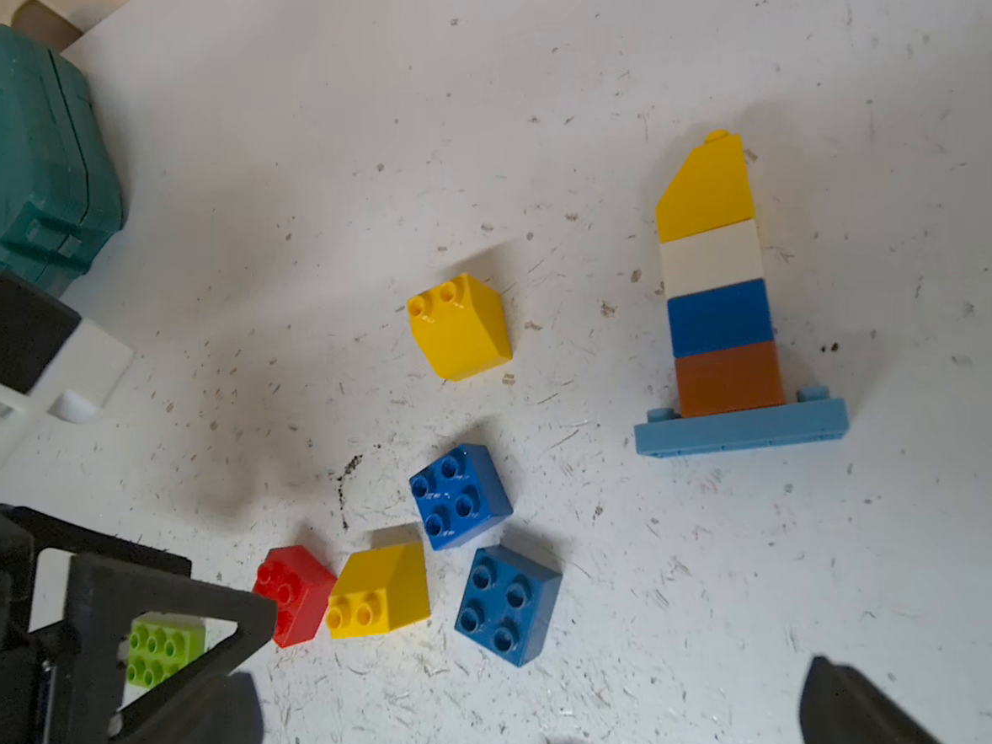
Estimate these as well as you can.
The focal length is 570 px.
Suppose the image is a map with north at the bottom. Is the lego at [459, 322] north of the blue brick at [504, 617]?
no
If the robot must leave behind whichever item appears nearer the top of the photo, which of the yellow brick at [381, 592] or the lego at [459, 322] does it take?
the yellow brick
